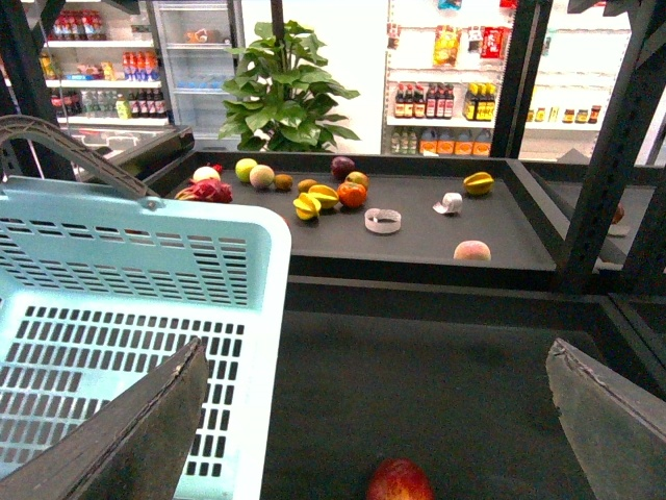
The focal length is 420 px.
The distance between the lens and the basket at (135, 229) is 0.387 m.
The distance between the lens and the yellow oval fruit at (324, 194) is 1.239 m.
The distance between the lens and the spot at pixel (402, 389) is 0.679 m.
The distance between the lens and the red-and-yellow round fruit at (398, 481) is 0.469 m.
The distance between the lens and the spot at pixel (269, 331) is 0.325 m.
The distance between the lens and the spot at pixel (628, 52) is 0.610 m.
